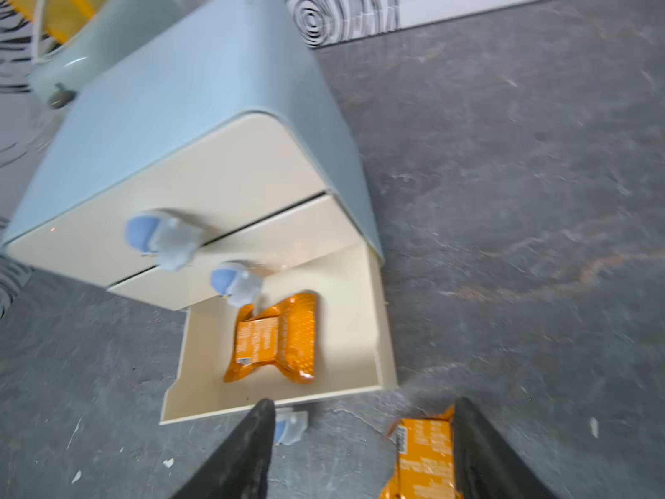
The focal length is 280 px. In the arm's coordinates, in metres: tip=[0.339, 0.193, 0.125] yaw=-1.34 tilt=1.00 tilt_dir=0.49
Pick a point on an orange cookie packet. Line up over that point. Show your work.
Orange cookie packet: pixel (273, 339)
Spot straight below the gripper: (429, 407)
Gap right in the image: about -0.120 m
Gap up in the image: about 0.046 m
Image right, in the arm's axes = (cos(yaw), sin(yaw)) = (cos(-1.34), sin(-1.34)) = (0.229, -0.973)
Image up, in the arm's axes = (-sin(yaw), cos(yaw)) = (0.973, 0.229)
Move = gap right * image right + gap up * image up = -0.120 * (0.229, -0.973) + 0.046 * (0.973, 0.229) = (0.017, 0.127) m
Goal = tip + move = (0.339, 0.193) + (0.017, 0.127) = (0.356, 0.320) m
Length of the move = sqrt(0.017^2 + 0.127^2) = 0.128 m
Already lined up (within 0.02 m)? 0.128 >= 0.02, so no
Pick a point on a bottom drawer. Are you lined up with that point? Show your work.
Bottom drawer: pixel (354, 362)
Spot straight below the gripper: (429, 407)
Gap right in the image: about -0.055 m
Gap up in the image: about 0.028 m
Image right, in the arm's axes = (cos(yaw), sin(yaw)) = (cos(-1.34), sin(-1.34)) = (0.229, -0.973)
Image up, in the arm's axes = (-sin(yaw), cos(yaw)) = (0.973, 0.229)
Move = gap right * image right + gap up * image up = -0.055 * (0.229, -0.973) + 0.028 * (0.973, 0.229) = (0.015, 0.060) m
Goal = tip + move = (0.339, 0.193) + (0.015, 0.060) = (0.354, 0.253) m
Length of the move = sqrt(0.015^2 + 0.060^2) = 0.062 m
Lined up (within 0.02 m)? 0.062 >= 0.02, so no
